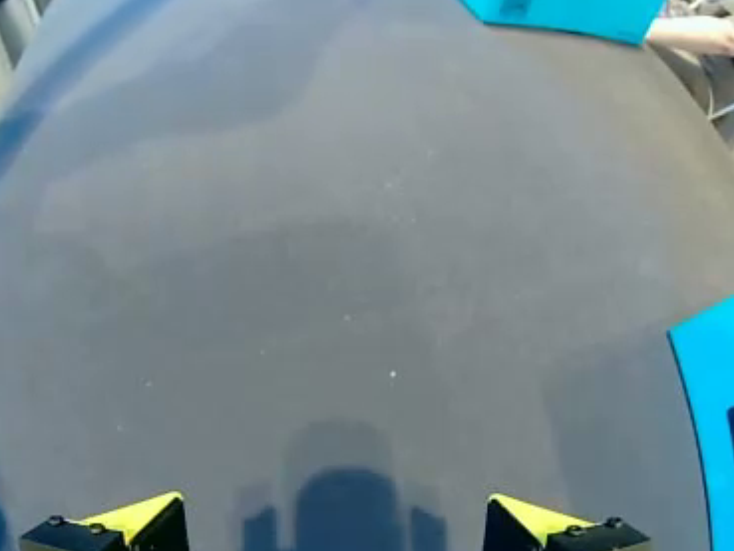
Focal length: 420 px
Seen from the camera, which is farther off, the surface at (x=512, y=36) or the surface at (x=233, y=526)?
Answer: the surface at (x=512, y=36)
In this picture, how far from the camera is the surface at (x=444, y=8)? Don't use digits.
Answer: forty-six centimetres
Camera-to-surface at (x=450, y=490) range? Don't use digits.
Answer: twenty-four centimetres
Is the distance from the camera to the surface at (x=191, y=84) smaller than the distance from the camera to the surface at (x=152, y=341)? True or false?
Answer: false
Find the real distance, not the image one, between the surface at (x=512, y=36) and the surface at (x=152, y=341). Don't use digits.
Answer: fifty-one centimetres
I'd like the distance from the camera to the surface at (x=275, y=470). Don't use digits.
Answer: twenty-four centimetres
